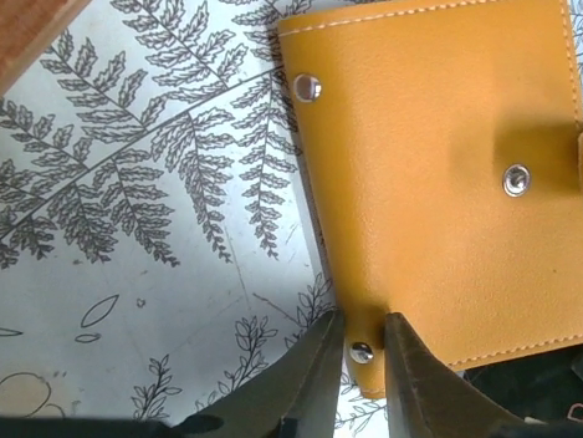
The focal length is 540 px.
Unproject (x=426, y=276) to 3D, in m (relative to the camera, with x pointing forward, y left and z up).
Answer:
(0.142, -0.037, -0.016)

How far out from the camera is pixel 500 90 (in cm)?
13.9

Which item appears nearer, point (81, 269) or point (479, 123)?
point (81, 269)

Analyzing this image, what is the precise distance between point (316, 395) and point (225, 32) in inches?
3.34

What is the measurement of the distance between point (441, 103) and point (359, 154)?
26mm

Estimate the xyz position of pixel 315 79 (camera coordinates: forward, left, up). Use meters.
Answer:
(0.131, -0.006, 0.034)

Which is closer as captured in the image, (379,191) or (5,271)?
(5,271)

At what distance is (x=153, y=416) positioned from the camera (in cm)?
12.8

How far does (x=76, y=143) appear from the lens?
0.379 ft

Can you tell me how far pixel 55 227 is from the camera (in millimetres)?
115

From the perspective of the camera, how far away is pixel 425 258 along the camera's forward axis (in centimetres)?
14.1

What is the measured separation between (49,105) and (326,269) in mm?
76

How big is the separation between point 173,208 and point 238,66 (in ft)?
0.119

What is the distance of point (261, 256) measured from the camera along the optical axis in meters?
0.138

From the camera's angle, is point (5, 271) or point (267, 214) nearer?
point (5, 271)

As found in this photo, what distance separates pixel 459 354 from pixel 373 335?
1.01 inches

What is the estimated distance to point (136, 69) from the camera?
0.393 ft

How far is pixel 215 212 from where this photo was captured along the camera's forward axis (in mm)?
131

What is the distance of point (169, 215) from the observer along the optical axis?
126mm

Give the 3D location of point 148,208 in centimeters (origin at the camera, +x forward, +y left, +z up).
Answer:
(12.3, 3.1, 0.2)

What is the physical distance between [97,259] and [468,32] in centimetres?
10.5
